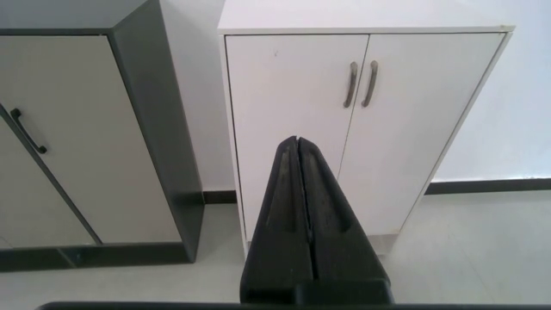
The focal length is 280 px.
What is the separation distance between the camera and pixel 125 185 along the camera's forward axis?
64.7 centimetres

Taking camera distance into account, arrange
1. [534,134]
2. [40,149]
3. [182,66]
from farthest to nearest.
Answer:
[534,134] > [182,66] > [40,149]

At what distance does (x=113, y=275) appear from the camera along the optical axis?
86.1 centimetres

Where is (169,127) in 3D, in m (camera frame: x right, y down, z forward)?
(-0.256, -0.079, 0.689)

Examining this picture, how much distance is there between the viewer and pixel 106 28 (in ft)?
1.402

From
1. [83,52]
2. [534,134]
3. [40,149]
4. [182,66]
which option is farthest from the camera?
[534,134]

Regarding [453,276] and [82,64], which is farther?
[453,276]

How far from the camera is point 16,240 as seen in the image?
75.1 cm

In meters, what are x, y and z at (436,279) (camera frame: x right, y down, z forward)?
(0.516, 0.382, 0.887)

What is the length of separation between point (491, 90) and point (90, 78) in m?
1.041

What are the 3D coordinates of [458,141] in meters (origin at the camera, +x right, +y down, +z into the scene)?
(0.648, -0.062, 0.980)

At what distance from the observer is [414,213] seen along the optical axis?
1.035 meters

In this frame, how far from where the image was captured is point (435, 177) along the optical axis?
1097 millimetres

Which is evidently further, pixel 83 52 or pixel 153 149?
pixel 153 149

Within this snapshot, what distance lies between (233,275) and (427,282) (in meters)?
0.608

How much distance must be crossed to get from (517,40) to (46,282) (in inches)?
59.40

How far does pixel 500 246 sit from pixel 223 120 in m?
1.040

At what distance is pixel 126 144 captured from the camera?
0.569 metres

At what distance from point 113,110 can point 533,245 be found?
4.421 ft

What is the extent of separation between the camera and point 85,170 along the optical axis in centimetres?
60.9

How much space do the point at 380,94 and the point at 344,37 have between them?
136 millimetres

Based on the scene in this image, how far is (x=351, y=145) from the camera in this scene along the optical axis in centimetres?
60.6

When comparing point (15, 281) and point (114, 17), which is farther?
point (15, 281)
